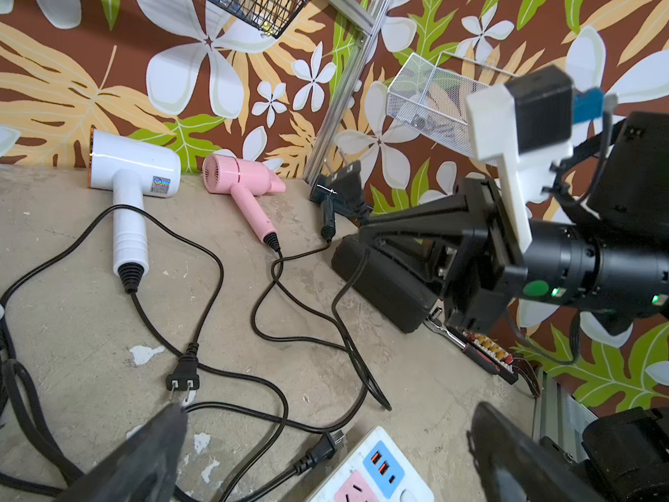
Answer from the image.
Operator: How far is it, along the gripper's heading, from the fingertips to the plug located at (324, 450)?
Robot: About 10.2 cm along the axis.
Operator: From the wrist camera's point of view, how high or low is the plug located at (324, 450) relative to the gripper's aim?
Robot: Should be 18.4 cm down.
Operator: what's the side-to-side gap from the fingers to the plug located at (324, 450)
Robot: 0.7 cm left.
